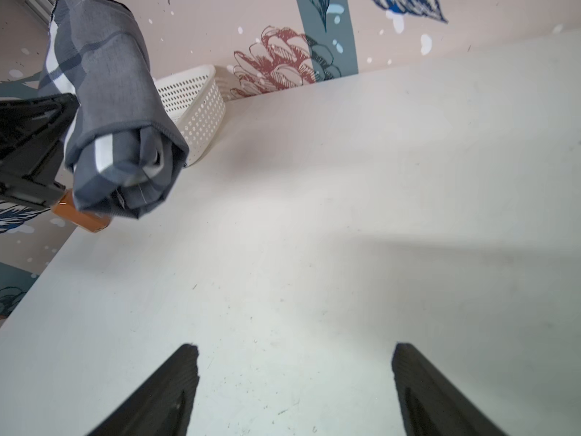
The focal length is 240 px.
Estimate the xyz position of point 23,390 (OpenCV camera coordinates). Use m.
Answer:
(-0.373, 0.224, 0.346)

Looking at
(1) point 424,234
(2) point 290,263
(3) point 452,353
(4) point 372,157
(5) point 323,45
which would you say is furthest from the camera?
(5) point 323,45

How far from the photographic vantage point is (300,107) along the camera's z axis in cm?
46.6

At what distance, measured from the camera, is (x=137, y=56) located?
0.23 meters

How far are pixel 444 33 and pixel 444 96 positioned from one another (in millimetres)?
124

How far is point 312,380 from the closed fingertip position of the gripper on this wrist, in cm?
15.9

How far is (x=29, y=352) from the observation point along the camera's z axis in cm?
38.1

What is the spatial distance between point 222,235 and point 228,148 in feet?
0.63

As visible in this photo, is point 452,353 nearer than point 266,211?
Yes

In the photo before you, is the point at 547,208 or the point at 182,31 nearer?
the point at 547,208

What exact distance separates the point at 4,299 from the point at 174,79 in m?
0.58

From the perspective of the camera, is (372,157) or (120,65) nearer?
(120,65)

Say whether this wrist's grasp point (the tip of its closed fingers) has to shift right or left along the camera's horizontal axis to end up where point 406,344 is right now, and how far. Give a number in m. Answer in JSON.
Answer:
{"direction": "right", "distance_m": 0.041}

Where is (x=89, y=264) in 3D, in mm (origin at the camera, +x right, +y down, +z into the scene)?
(-362, 78, 443)

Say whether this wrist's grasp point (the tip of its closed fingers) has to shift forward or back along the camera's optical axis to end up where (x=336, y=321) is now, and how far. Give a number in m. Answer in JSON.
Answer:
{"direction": "forward", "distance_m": 0.148}

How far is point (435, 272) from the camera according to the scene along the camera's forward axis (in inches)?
9.26

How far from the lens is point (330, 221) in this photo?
1.004 ft

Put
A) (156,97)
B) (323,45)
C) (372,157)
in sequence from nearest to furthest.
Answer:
1. (156,97)
2. (372,157)
3. (323,45)

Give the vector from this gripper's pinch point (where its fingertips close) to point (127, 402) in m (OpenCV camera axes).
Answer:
(-0.046, -0.003, -0.028)

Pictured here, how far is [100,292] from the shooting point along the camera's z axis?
1.294 ft

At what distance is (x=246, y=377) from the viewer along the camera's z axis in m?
0.25

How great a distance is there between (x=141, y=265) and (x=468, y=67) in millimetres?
577

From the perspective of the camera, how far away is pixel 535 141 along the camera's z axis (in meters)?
0.27

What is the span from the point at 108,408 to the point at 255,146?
39.5 cm

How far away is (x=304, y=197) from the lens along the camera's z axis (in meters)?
0.34

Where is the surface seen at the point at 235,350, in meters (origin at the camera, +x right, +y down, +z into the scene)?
(-0.059, 0.133, 0.265)

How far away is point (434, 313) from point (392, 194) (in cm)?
13.1
